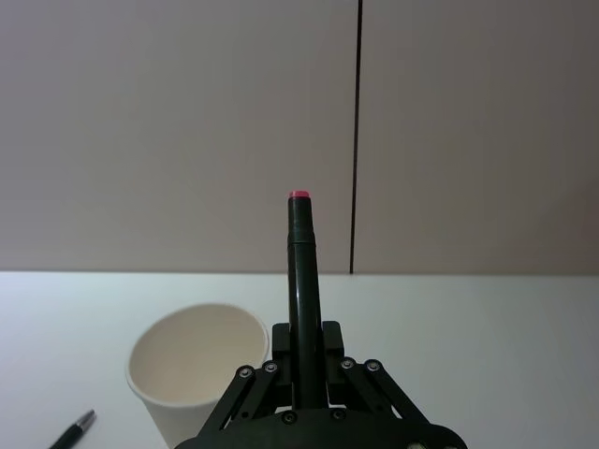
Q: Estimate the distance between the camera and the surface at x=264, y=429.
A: 113 millimeters
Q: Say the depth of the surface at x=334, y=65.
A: 376 millimeters
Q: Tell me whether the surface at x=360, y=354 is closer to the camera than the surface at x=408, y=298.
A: yes
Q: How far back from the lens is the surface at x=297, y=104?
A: 397 millimeters
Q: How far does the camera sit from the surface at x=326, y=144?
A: 415 millimeters
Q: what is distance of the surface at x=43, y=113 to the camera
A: 422 millimeters
